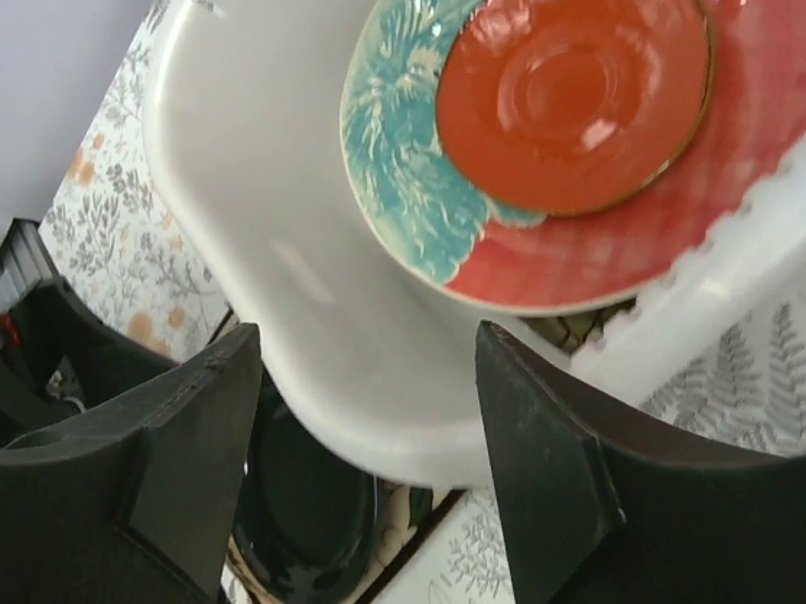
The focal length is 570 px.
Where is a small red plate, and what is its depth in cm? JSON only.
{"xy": [572, 91], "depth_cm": 24.5}
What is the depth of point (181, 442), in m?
0.087
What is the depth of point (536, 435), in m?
0.092
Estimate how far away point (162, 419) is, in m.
0.084
